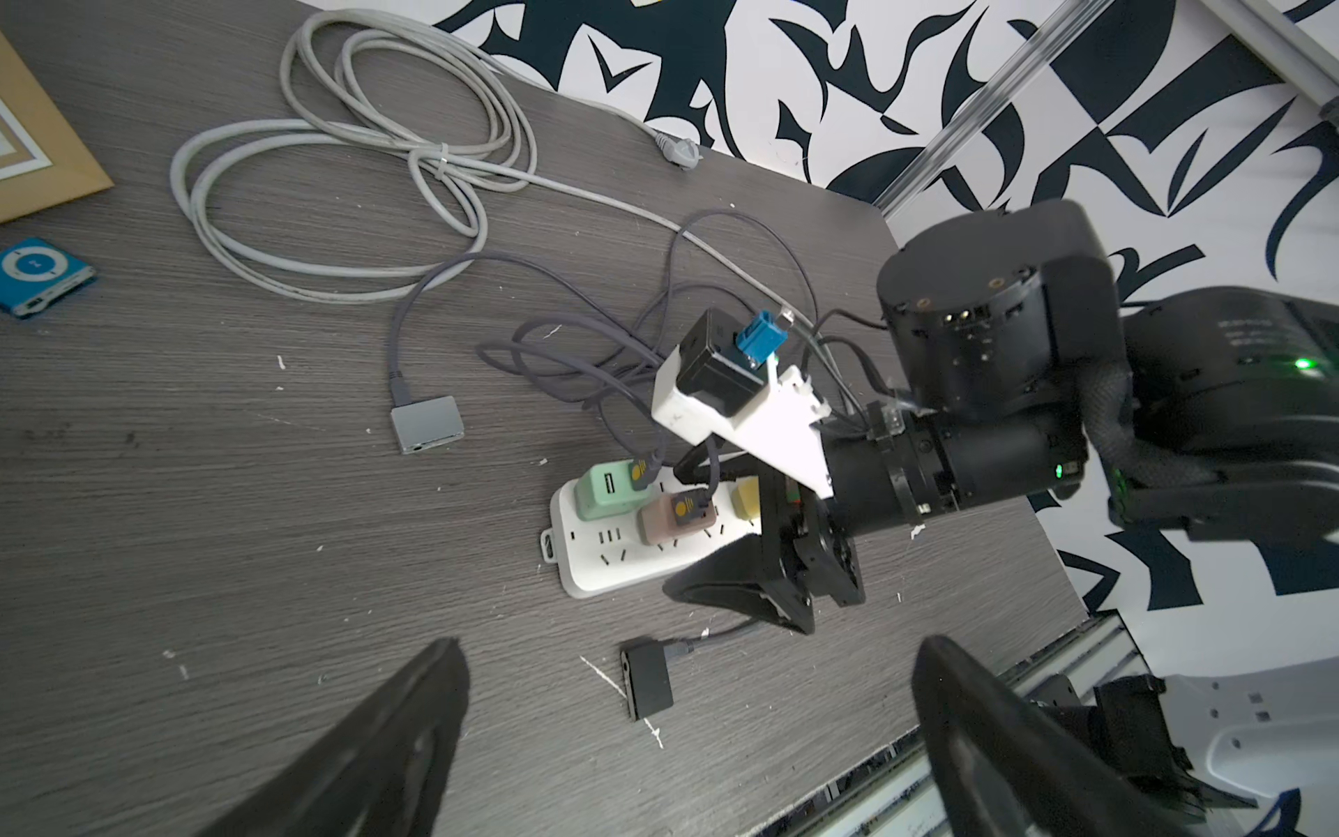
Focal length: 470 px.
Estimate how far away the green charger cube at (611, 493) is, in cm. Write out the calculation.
Actual span ≈ 3.2 cm
Endpoints: (605, 463), (616, 514)
Span in the image = √((616 - 605)² + (514 - 463)²) = 52 px
Depth = focal length · actual span / span in the image = 470 · 3.2 / 52 = 28.9 cm
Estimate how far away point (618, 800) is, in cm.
28.7
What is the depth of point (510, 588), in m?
0.309
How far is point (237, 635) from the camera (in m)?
0.239
